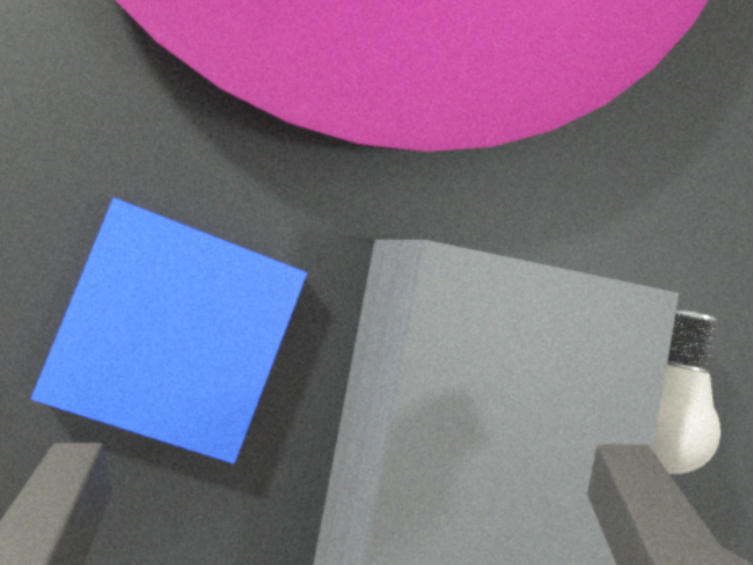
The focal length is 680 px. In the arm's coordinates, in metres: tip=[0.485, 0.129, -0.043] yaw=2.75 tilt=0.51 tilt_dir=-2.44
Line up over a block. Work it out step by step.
Block: at (488, 408)
Where the gripper would land: (294, 401)
Gap right in the picture ≈ 0.034 m
Gap up in the picture ≈ 0.004 m
Picture right, in the arm's axes = (cos(yaw), sin(yaw)) = (cos(2.75), sin(2.75)) = (-0.924, 0.382)
Picture up, in the arm's axes = (-sin(yaw), cos(yaw)) = (-0.382, -0.924)
Move = gap right · picture right + gap up · picture up = 0.034 · (-0.924, 0.382) + 0.004 · (-0.382, -0.924) = (-0.033, 0.009) m
Goal = tip + move = (0.485, 0.129) + (-0.033, 0.009) = (0.452, 0.138) m
Length of the move = √((-0.033)² + 0.009²) = 0.034 m
Already lined up (within 0.02 m)? 0.034 ≥ 0.02, so no
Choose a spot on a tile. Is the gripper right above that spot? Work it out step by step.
Tile: at (169, 333)
Where the gripper would land: (294, 401)
Gap right in the picture ≈ -0.028 m
Gap up in the picture ≈ 0.018 m
Picture right, in the arm's axes = (cos(yaw), sin(yaw)) = (cos(2.75), sin(2.75)) = (-0.924, 0.382)
Picture up, in the arm's axes = (-sin(yaw), cos(yaw)) = (-0.382, -0.924)
Move = gap right · picture right + gap up · picture up = -0.028 · (-0.924, 0.382) + 0.018 · (-0.382, -0.924) = (0.019, -0.027) m
Goal = tip + move = (0.485, 0.129) + (0.019, -0.027) = (0.504, 0.102) m
Length of the move = √(0.019² + (-0.027)²) = 0.033 m
Lined up (within 0.02 m)? 0.033 ≥ 0.02, so no
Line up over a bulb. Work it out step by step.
Bulb: at (687, 399)
Where the gripper would land: (294, 401)
Gap right in the picture ≈ 0.092 m
Gap up in the picture ≈ 0.000 m
Picture right, in the arm's axes = (cos(yaw), sin(yaw)) = (cos(2.75), sin(2.75)) = (-0.924, 0.382)
Picture up, in the arm's axes = (-sin(yaw), cos(yaw)) = (-0.382, -0.924)
Move = gap right · picture right + gap up · picture up = 0.092 · (-0.924, 0.382) + 0.000 · (-0.382, -0.924) = (-0.085, 0.035) m
Goal = tip + move = (0.485, 0.129) + (-0.085, 0.035) = (0.400, 0.164) m
Length of the move = √((-0.085)² + 0.035²) = 0.092 m
Already lined up (within 0.02 m)? 0.092 ≥ 0.02, so no
